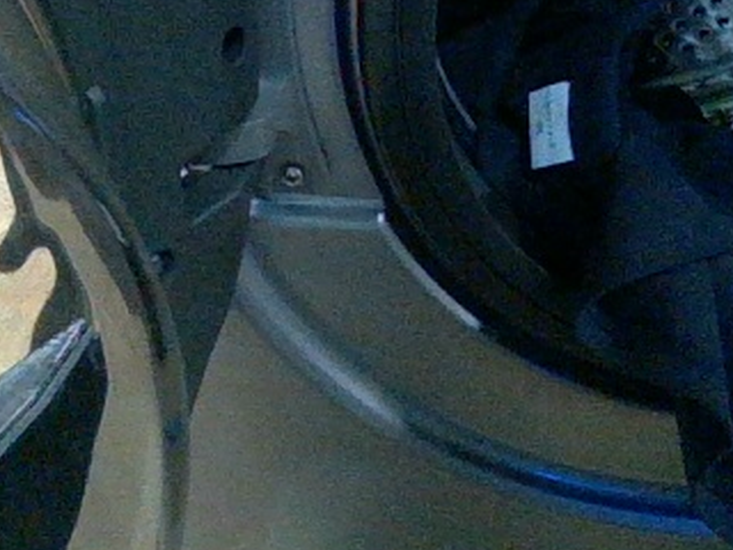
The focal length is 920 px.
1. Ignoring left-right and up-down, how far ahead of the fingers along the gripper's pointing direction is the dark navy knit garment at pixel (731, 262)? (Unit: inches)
8.9 in
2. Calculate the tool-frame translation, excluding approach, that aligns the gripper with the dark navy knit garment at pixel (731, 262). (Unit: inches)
right by 5.2 in and down by 5.7 in
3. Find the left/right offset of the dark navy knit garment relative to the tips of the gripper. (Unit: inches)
right by 5.2 in
